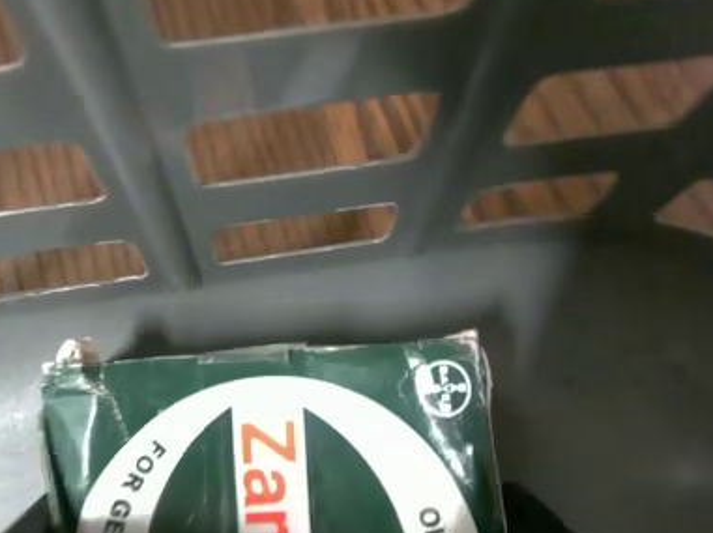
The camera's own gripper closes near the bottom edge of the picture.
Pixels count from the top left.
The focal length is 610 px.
Prompt: Relative to the gripper's current aim, how far over and up or down is the green packet? Answer in a sentence.
Response: For a straight-on approach to the green packet, shift the end effector 0.2 centimetres right and 1.9 centimetres up.

